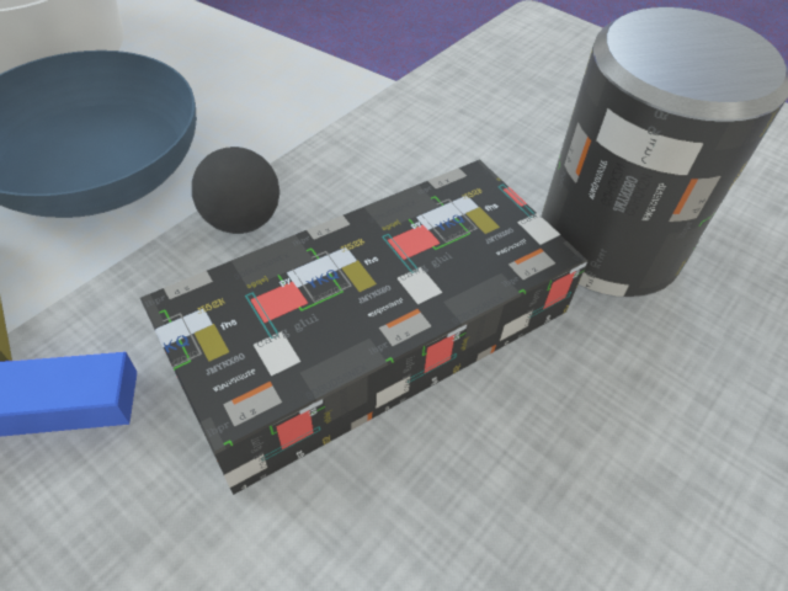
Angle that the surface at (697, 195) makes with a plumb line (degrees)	0
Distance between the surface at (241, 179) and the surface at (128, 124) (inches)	5
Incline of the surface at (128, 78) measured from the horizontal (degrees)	64
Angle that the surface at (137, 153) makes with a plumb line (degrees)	90
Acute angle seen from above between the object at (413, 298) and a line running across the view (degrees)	32
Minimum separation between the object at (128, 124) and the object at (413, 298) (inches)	3
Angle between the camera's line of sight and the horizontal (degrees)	52
